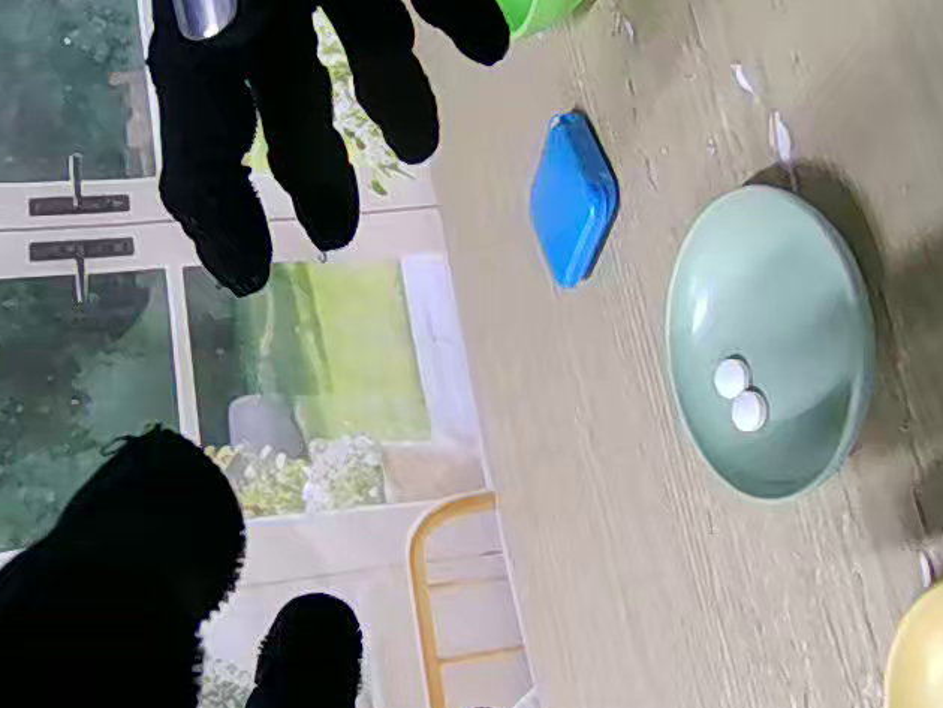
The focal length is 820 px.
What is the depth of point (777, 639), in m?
0.255
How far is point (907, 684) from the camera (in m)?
0.202
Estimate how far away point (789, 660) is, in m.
0.251
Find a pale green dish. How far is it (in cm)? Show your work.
Location: (765, 286)
Edges: (770, 187), (770, 499)
Size in the image = 499 - 187 = 312 px
Real size ≈ 9.2 cm
Distance = focal length × real size / size in the image = 820 × 9.2 / 312 = 24.2 cm
